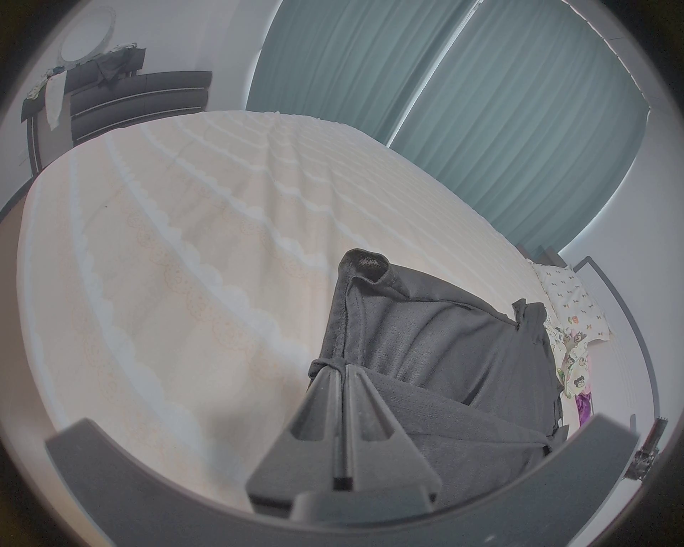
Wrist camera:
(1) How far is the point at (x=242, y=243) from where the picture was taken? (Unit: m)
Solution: 0.150 meters or so.
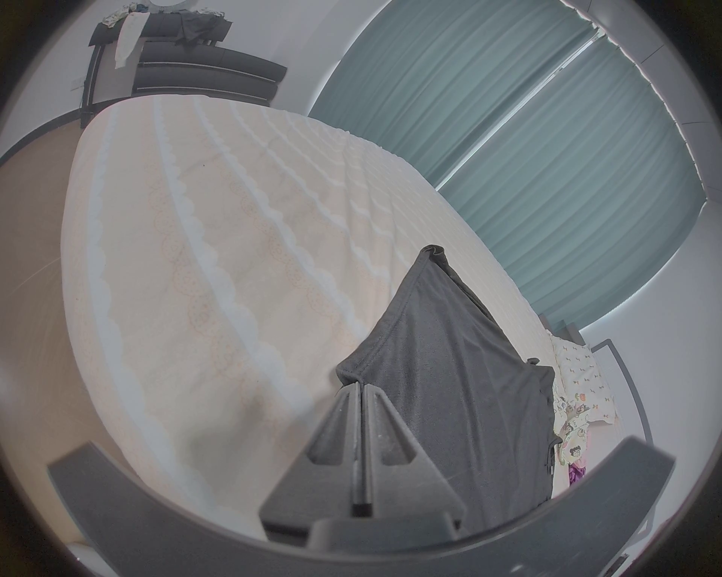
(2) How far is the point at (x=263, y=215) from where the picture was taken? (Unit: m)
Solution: 0.172 meters or so.
